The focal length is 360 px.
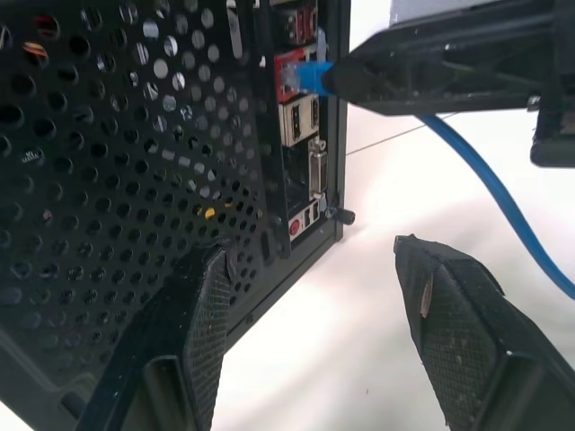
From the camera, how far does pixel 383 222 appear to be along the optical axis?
26.2 centimetres

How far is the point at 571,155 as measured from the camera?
84 millimetres

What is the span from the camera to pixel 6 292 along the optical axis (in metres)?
0.091

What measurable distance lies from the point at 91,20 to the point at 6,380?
101mm

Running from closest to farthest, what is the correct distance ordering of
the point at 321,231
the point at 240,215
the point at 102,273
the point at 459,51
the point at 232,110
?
the point at 459,51 → the point at 102,273 → the point at 232,110 → the point at 240,215 → the point at 321,231

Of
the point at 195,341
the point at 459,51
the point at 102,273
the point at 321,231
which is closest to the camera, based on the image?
the point at 195,341

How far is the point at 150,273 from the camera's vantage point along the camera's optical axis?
0.423 feet

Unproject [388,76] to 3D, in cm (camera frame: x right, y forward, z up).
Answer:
(3.1, 10.8, 4.3)

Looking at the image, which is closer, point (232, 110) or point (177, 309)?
point (177, 309)

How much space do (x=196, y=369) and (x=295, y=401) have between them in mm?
113

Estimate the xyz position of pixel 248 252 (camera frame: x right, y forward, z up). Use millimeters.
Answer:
(-19, 174, -17)

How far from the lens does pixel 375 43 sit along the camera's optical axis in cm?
10.8

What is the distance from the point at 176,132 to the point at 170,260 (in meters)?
0.049

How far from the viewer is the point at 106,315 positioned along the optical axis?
4.66 inches

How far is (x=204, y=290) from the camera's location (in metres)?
0.076

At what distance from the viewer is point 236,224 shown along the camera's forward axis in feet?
0.524

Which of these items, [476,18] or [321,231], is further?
[321,231]

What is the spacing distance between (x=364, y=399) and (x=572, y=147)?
0.428 ft

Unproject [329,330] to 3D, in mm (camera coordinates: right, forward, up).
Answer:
(23, 193, -62)

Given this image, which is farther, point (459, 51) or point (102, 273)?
point (102, 273)

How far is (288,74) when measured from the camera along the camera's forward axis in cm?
15.1

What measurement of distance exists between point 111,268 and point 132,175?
0.031m
